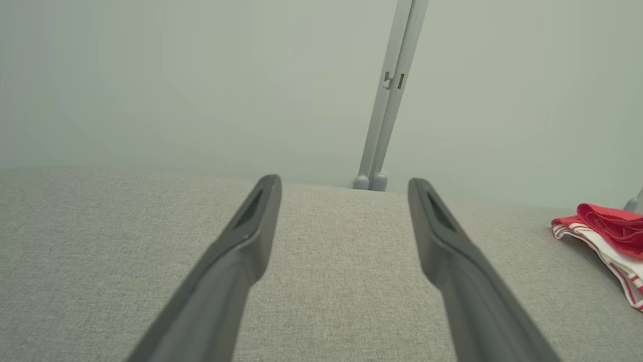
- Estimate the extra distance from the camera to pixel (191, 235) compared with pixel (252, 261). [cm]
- ~24.1 centimetres
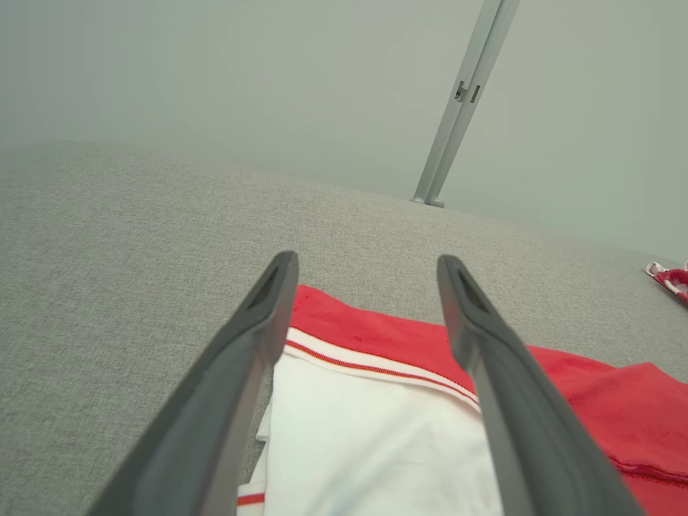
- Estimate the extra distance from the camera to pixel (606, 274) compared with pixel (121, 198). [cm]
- ~9.8 centimetres
